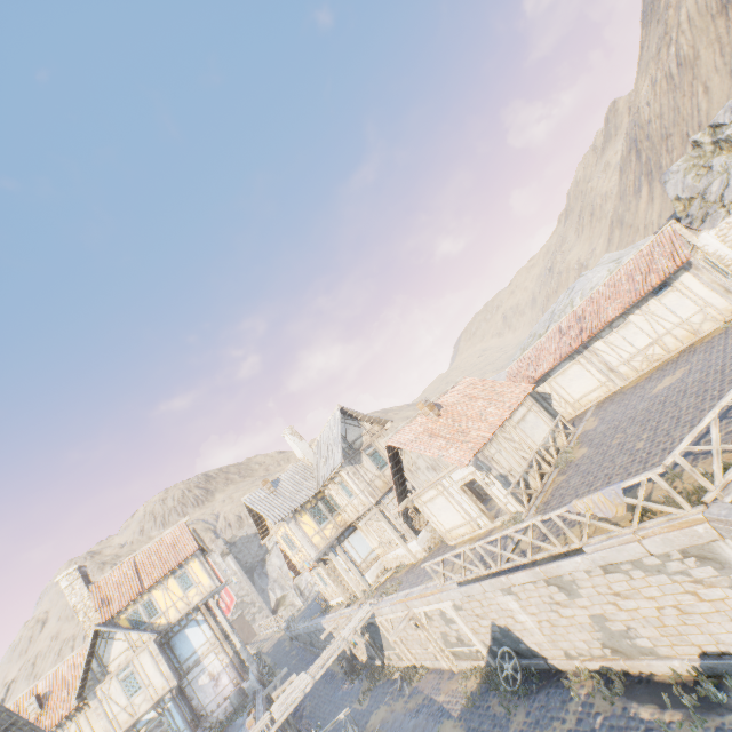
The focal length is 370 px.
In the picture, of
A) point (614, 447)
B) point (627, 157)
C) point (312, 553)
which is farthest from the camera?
point (627, 157)

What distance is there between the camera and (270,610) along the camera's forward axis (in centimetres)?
5684

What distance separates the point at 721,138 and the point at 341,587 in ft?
121

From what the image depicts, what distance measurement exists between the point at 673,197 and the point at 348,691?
37.5 meters

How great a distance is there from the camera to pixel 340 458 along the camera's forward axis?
848 inches

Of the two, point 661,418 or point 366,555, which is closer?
point 661,418

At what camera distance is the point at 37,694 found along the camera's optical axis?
2325cm

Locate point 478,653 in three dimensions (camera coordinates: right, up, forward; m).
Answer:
(4.47, -11.41, 14.52)

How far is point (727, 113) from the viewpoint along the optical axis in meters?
20.2

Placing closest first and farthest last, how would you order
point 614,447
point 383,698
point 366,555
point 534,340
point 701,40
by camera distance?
1. point 614,447
2. point 383,698
3. point 366,555
4. point 534,340
5. point 701,40

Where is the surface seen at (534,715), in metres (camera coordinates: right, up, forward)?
(5.06, -10.47, 10.97)

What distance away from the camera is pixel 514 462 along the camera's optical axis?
16000 mm

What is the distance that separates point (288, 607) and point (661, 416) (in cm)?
6111

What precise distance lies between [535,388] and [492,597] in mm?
13204

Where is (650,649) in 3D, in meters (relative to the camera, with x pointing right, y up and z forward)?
(7.17, -7.14, 9.23)

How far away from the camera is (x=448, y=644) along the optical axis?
15797 mm

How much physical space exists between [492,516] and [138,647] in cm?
2461

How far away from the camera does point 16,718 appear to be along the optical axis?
1680cm

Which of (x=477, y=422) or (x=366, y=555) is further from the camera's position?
(x=366, y=555)

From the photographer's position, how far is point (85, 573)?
27.2 metres

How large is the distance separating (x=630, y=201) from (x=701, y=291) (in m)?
58.4

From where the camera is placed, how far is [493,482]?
1395 cm

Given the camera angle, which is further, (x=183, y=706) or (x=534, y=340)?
(x=534, y=340)
